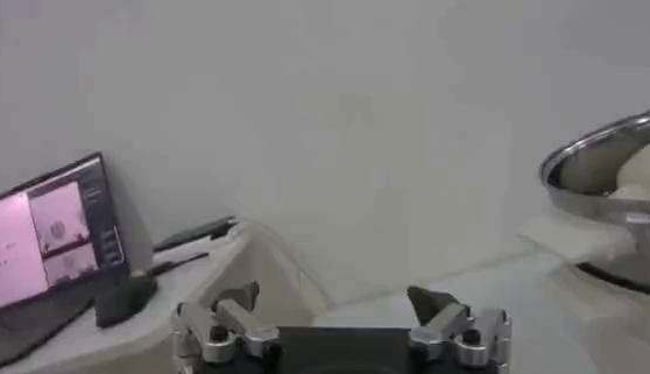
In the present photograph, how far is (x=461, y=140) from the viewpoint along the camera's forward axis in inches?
25.61

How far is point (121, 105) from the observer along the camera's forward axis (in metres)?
0.735

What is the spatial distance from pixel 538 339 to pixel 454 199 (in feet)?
0.865

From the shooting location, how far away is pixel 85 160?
2.473 ft

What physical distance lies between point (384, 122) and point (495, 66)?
0.626ft

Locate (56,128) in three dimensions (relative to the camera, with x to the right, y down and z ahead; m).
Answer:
(-0.547, -0.119, 0.766)

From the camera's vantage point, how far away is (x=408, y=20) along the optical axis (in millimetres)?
618

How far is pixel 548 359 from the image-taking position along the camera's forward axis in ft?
1.455

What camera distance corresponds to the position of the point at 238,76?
0.687 m

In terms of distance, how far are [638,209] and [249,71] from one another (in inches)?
23.02

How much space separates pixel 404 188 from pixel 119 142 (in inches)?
22.14

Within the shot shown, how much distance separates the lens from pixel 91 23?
2.313 feet

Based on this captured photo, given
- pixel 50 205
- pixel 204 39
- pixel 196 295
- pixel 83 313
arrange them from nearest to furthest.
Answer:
pixel 196 295, pixel 83 313, pixel 204 39, pixel 50 205

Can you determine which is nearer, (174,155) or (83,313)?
(83,313)

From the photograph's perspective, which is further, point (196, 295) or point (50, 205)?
point (50, 205)

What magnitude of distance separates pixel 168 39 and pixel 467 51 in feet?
1.695

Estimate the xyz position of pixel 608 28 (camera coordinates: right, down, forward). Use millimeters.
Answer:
(413, -231, 573)

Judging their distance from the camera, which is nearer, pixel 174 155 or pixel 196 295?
pixel 196 295

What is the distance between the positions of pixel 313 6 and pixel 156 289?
20.17 inches

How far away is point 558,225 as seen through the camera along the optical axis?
326 millimetres

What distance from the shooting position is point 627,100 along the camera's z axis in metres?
0.592

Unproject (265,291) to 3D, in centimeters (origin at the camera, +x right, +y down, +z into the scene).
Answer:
(-12.4, 21.6, 78.2)

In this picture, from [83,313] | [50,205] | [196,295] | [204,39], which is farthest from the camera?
[50,205]
